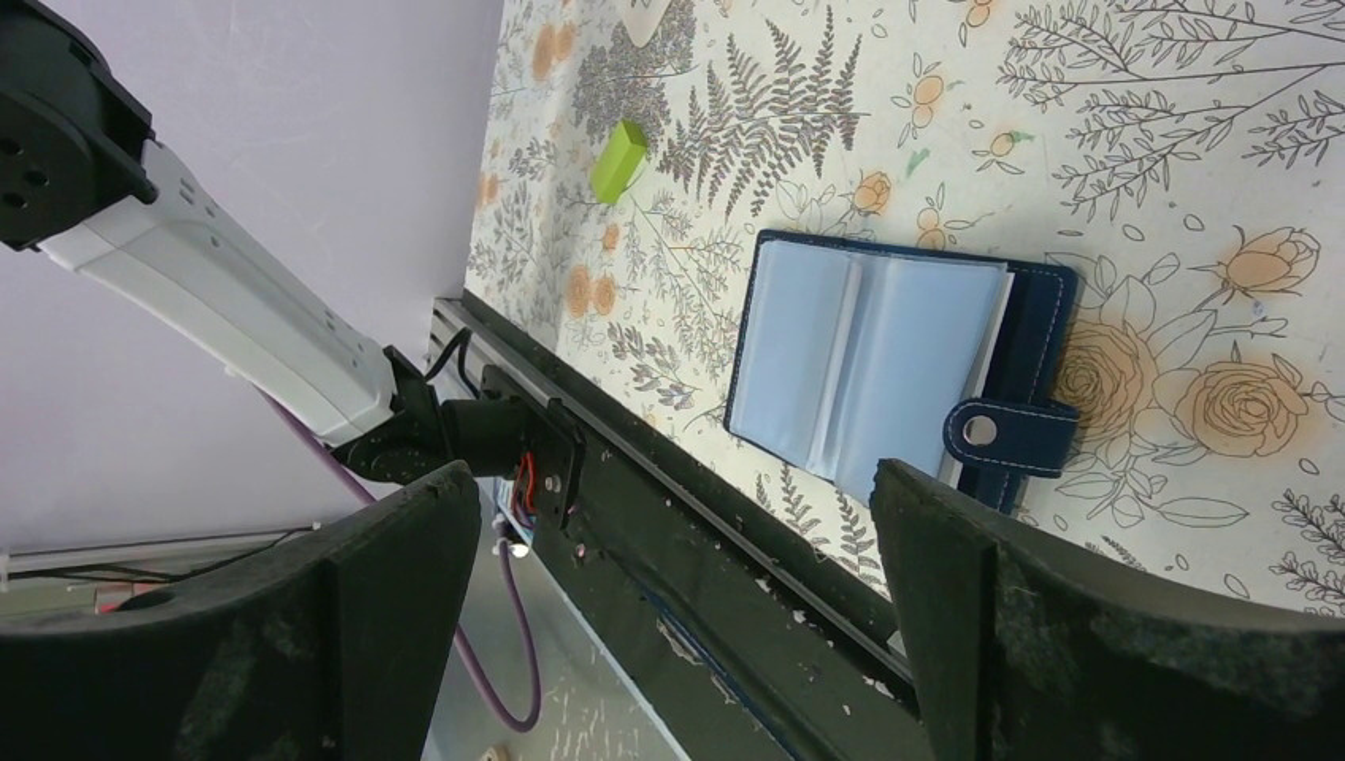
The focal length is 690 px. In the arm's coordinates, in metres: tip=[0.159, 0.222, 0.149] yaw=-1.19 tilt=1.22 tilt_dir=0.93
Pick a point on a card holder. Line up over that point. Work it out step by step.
Card holder: at (1006, 427)
Where the gripper would land: (972, 457)
Error right in the image ~ 0.008 m
Error up in the image ~ 0.009 m
Image right, in the arm's axes = (cos(yaw), sin(yaw)) = (cos(-1.19), sin(-1.19)) = (0.372, -0.928)
Image up, in the arm's axes = (-sin(yaw), cos(yaw)) = (0.928, 0.372)
Move = error right * image right + error up * image up = 0.008 * (0.372, -0.928) + 0.009 * (0.928, 0.372) = (0.011, -0.004) m
New position = tip + move = (0.159, 0.222) + (0.011, -0.004) = (0.170, 0.218) m
Distance to move = sqrt(0.011**2 + (-0.004)**2) = 0.012 m
Lined up before moving (within 0.02 m)? 0.012 < 0.02, so yes
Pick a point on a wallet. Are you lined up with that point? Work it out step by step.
Wallet: at (847, 316)
Where the gripper would land: (972, 457)
Error right in the image ~ -0.067 m
Error up in the image ~ 0.055 m
Image right, in the arm's axes = (cos(yaw), sin(yaw)) = (cos(-1.19), sin(-1.19)) = (0.372, -0.928)
Image up, in the arm's axes = (-sin(yaw), cos(yaw)) = (0.928, 0.372)
Move = error right * image right + error up * image up = -0.067 * (0.372, -0.928) + 0.055 * (0.928, 0.372) = (0.026, 0.083) m
New position = tip + move = (0.159, 0.222) + (0.026, 0.083) = (0.185, 0.305) m
Distance to move = sqrt(0.026**2 + 0.083**2) = 0.087 m
Lined up (within 0.02 m)? 0.087 >= 0.02, so no
